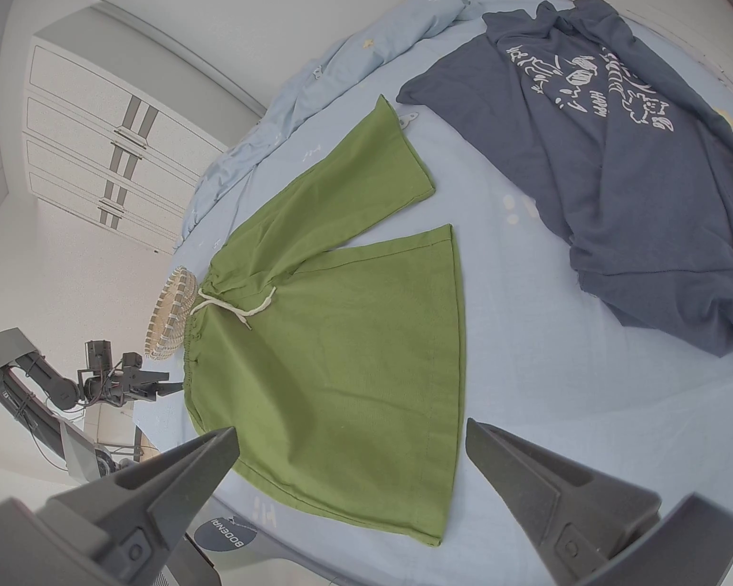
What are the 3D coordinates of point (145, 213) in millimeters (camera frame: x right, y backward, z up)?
(-1763, -1489, 673)

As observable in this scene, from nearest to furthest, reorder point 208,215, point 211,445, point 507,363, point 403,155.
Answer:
point 211,445
point 507,363
point 403,155
point 208,215

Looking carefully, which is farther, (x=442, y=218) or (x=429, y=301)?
(x=442, y=218)

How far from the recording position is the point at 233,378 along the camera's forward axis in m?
0.316

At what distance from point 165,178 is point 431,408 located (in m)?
1.957

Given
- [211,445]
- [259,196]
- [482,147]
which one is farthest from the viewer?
[259,196]

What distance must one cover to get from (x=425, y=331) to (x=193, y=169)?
1754 mm

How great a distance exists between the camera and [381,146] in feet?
1.061

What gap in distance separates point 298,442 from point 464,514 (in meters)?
0.158

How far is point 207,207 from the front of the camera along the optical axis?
90.0 cm

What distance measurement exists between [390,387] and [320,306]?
0.408 ft

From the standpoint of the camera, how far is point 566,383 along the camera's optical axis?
13.2 cm

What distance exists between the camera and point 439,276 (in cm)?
20.8

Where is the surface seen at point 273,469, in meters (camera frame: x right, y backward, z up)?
(-0.096, -0.212, -0.188)

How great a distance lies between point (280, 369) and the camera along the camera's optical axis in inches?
10.84

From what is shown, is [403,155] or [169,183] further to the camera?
[169,183]

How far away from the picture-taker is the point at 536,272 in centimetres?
16.9

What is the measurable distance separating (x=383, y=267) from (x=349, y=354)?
9.1 centimetres

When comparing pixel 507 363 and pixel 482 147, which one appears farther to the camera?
pixel 482 147

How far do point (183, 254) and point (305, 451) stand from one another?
3.761ft

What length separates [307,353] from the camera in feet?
0.873

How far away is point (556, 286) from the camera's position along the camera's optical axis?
0.157m

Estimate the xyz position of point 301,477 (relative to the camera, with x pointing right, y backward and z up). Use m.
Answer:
(-0.058, -0.187, -0.171)
